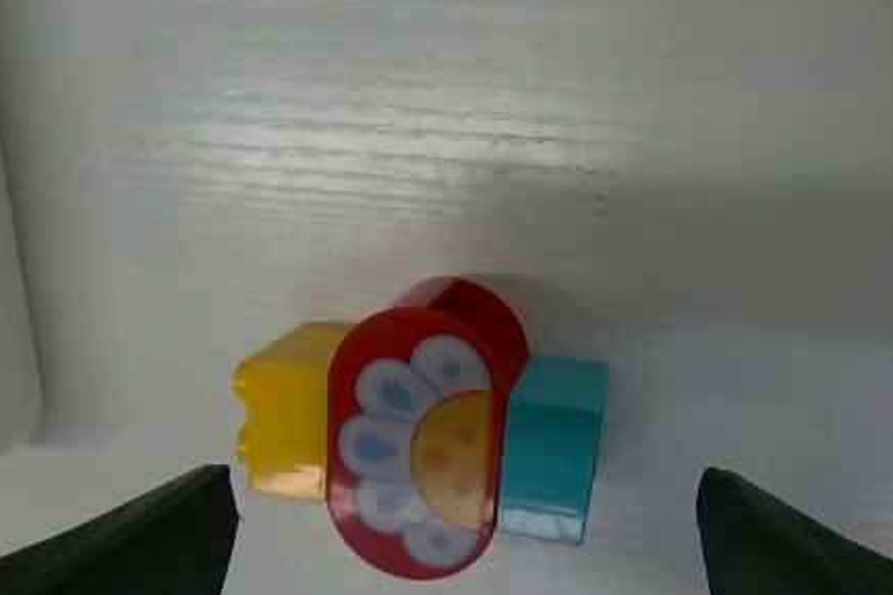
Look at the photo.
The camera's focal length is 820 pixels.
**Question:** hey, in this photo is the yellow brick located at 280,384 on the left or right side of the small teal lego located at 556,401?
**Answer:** Left.

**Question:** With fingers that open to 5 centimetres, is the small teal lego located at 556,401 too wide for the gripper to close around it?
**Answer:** No.

